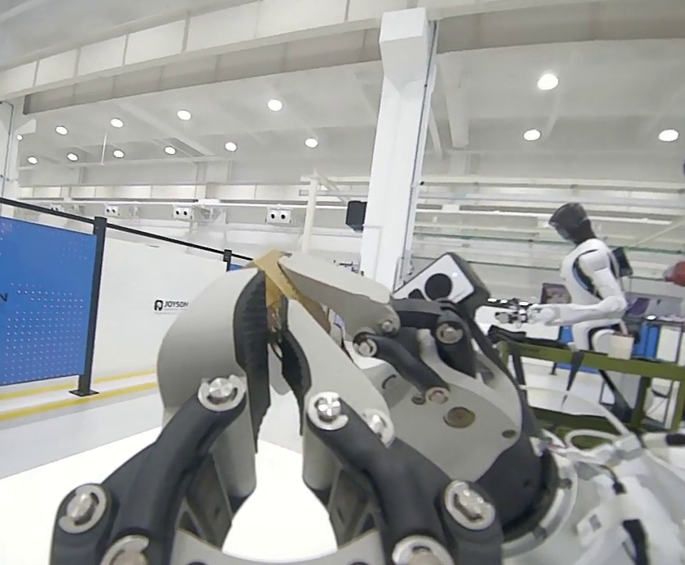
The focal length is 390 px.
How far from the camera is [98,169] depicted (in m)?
6.898

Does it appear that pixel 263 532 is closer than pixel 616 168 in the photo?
Yes

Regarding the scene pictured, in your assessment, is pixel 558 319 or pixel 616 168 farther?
pixel 616 168

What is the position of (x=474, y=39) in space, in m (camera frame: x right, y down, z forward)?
(1.416, -2.615, 4.458)

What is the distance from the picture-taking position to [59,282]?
1.924 m

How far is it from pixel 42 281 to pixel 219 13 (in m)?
4.337

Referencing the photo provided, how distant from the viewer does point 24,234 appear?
5.735 ft

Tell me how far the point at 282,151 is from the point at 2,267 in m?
5.625

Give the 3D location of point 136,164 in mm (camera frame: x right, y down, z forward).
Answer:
(-3821, -2230, 6929)

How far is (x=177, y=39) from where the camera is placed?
4.829 meters

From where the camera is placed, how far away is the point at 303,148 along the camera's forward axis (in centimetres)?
672.9

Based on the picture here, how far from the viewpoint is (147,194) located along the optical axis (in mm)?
6877

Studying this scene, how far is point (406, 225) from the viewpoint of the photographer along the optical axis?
159.77 inches

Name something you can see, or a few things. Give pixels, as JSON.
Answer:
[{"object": "key", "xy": [272, 276]}]

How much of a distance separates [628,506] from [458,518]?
0.185 metres

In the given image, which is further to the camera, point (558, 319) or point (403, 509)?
point (558, 319)

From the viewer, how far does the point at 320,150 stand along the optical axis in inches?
263.63

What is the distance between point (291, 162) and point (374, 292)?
23.134ft
